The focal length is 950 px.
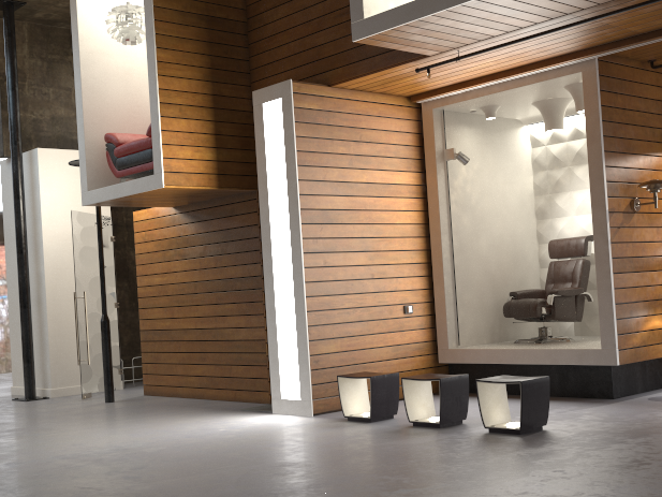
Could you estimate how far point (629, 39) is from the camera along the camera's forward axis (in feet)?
26.4

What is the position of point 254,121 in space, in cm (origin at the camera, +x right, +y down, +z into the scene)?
(-73, -121, 912)

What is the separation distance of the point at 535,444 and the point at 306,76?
4464 mm

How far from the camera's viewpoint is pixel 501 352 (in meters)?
9.21

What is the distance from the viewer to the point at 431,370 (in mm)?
9749

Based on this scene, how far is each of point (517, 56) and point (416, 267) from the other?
7.88ft

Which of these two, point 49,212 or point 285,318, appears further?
point 49,212

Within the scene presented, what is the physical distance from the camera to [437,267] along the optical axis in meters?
9.77

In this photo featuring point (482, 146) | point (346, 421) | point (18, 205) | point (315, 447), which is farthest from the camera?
point (18, 205)

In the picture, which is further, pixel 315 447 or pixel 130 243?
pixel 130 243

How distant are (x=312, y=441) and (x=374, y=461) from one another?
1.05 meters

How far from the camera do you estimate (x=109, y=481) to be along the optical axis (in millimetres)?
5957

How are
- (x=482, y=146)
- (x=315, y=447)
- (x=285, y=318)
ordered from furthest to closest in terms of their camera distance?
(x=482, y=146) → (x=285, y=318) → (x=315, y=447)

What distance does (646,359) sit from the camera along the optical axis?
8657 millimetres

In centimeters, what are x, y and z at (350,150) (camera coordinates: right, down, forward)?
(18, -94, 919)

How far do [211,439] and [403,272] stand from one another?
9.68 feet

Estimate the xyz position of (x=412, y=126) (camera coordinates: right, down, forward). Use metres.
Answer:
(0.83, -1.25, 9.84)

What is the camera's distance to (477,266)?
33.2 feet

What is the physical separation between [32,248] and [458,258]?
571 cm

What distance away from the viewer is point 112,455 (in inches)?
275

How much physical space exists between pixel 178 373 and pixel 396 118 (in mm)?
3907

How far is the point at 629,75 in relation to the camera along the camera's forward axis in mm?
8819

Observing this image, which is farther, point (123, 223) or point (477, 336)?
point (123, 223)
